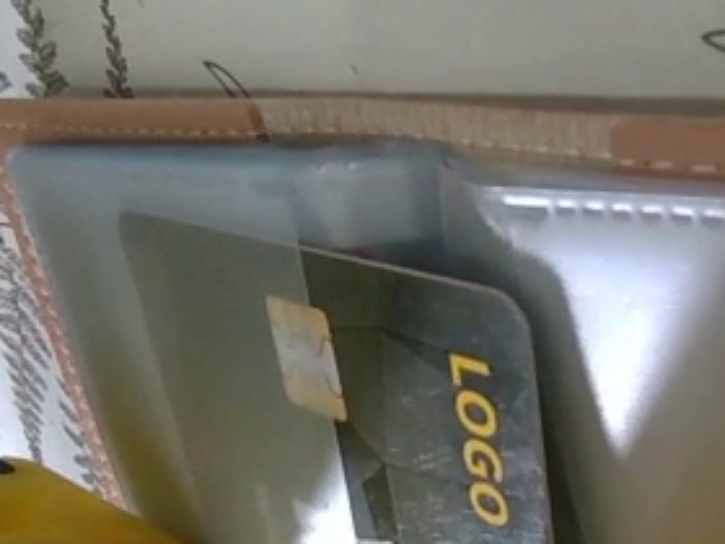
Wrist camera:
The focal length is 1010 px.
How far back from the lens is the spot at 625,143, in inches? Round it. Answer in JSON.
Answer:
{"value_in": 3}
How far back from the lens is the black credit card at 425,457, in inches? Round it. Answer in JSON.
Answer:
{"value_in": 3}
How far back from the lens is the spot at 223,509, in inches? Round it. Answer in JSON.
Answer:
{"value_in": 5}
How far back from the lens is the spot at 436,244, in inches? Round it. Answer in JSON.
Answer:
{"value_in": 3}
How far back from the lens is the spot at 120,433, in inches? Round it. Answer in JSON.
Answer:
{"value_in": 5}
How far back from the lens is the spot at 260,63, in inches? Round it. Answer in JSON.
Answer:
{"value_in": 4}
